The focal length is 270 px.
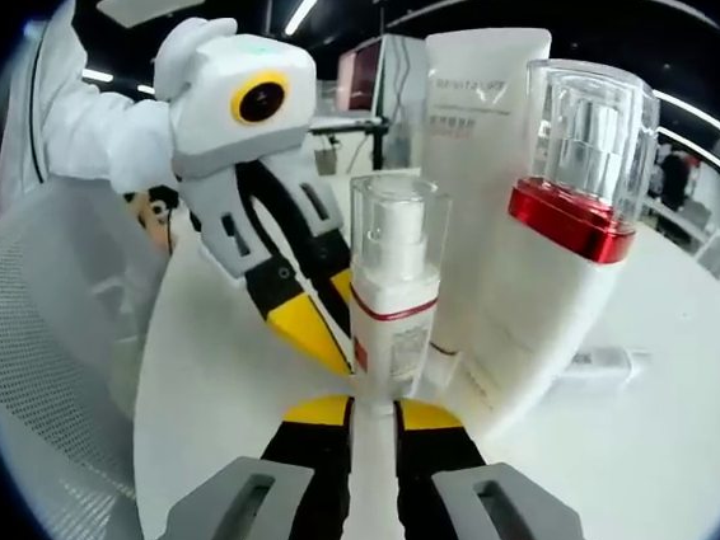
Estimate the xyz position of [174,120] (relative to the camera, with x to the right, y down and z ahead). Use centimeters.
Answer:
(-8.7, -6.9, 8.8)

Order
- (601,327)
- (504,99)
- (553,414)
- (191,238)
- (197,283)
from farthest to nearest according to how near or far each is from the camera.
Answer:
(191,238)
(197,283)
(601,327)
(553,414)
(504,99)

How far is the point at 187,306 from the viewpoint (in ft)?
0.704

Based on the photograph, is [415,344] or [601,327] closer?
[415,344]

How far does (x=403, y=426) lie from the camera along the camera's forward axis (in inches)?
3.23

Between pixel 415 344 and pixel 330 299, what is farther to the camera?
pixel 330 299

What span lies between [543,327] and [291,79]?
0.136 metres

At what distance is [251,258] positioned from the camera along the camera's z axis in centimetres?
12.1

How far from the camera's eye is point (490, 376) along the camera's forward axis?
3.41 inches

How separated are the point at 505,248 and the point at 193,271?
304mm

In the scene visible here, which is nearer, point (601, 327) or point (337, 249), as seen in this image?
point (337, 249)

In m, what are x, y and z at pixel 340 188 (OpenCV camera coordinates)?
(-0.039, -0.157, 0.502)

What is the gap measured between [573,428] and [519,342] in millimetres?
119

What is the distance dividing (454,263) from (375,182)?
0.175 feet

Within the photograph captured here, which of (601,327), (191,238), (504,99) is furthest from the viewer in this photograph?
(191,238)

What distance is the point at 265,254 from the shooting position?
4.88 inches

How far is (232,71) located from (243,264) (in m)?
0.088

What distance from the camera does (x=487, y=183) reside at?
0.088 metres

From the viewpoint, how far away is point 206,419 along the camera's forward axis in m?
0.126

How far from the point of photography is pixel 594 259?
0.047 metres

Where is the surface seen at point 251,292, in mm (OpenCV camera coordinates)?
(-50, 10, 117)

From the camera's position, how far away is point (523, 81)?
6.2cm
